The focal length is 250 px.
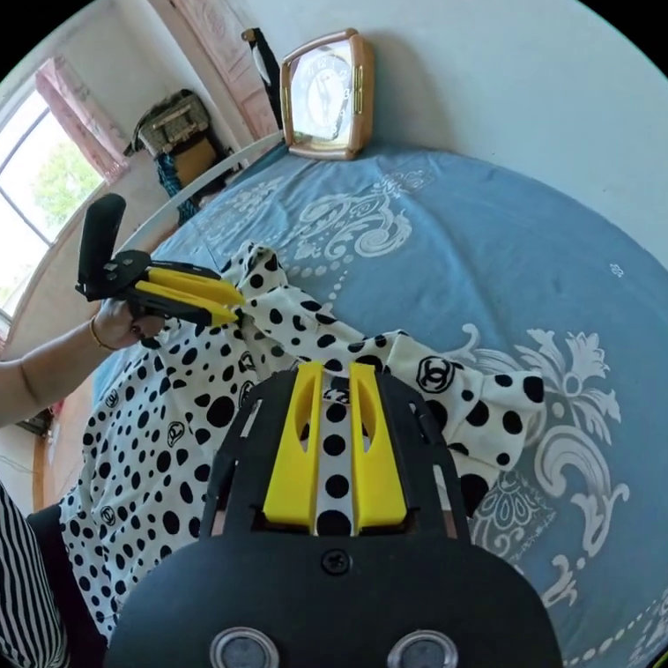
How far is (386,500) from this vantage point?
0.185 ft

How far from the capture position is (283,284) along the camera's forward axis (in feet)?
1.15

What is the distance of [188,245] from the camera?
631 mm

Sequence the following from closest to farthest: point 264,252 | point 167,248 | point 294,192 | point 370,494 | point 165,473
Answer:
1. point 370,494
2. point 165,473
3. point 264,252
4. point 294,192
5. point 167,248

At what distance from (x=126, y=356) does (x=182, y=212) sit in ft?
8.35

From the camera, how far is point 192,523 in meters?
0.21

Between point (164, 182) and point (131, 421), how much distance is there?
2.72 meters

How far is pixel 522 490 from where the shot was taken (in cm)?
14.3

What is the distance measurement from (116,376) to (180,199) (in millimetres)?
636

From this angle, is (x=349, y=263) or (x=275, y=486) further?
(x=349, y=263)

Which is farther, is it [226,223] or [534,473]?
[226,223]

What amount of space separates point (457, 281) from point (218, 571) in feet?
1.04

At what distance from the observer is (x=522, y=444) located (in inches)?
5.90

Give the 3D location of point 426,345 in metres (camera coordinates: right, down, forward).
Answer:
(0.096, 0.010, 0.244)

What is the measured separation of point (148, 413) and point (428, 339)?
0.43 metres

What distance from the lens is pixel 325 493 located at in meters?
0.19

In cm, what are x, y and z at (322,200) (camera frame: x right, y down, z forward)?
(-2.5, -28.4, 48.8)

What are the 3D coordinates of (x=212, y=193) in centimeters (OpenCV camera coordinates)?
(-107.4, -129.5, 190.4)

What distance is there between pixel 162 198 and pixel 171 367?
9.928ft

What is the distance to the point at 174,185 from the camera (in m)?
1.78

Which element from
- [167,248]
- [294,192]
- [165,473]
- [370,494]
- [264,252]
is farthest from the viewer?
[167,248]

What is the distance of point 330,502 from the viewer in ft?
0.59

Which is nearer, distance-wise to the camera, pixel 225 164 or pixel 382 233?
pixel 382 233
